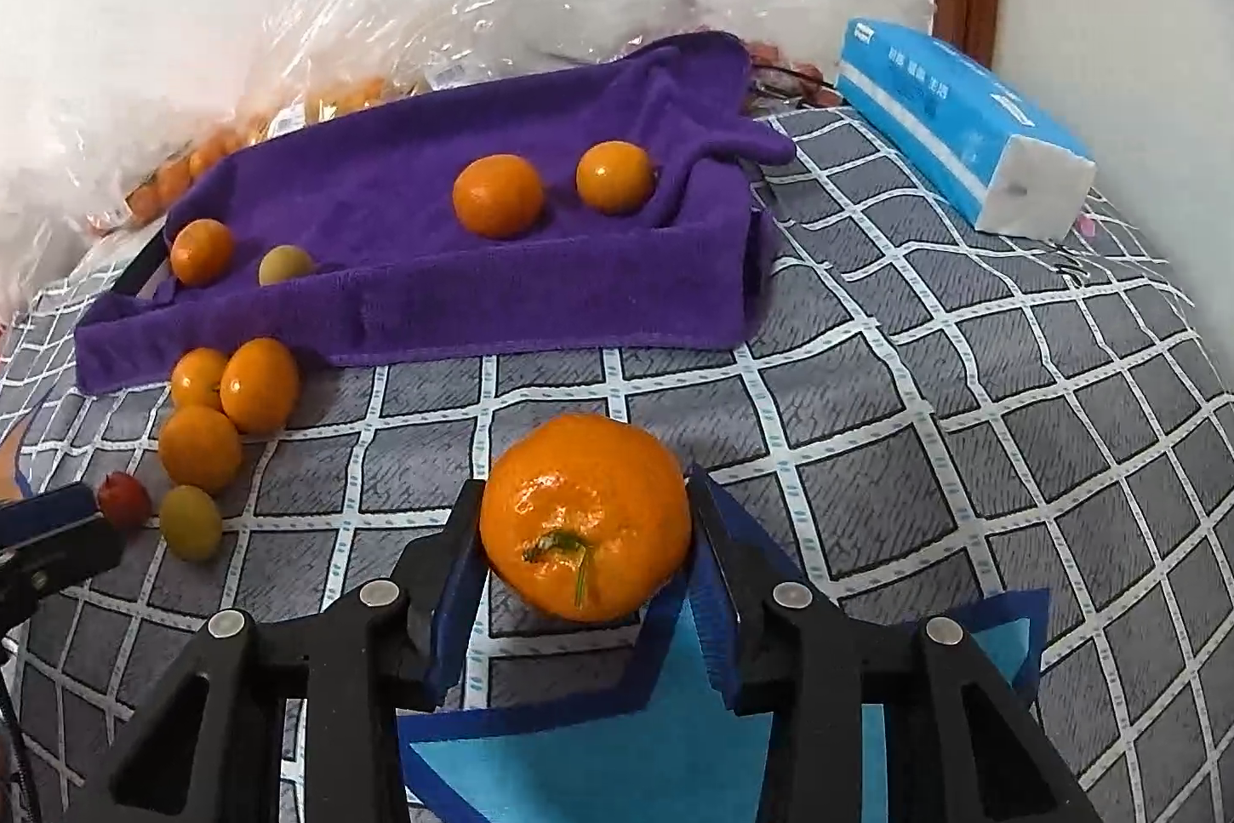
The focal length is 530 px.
**Question:** How wide is the orange mandarin, for grasping purposes? Roughly is fine.
**Answer:** Around 39 millimetres.

**Question:** depth check: the orange mandarin vs the blue tissue pack, which is farther
**Answer:** The blue tissue pack.

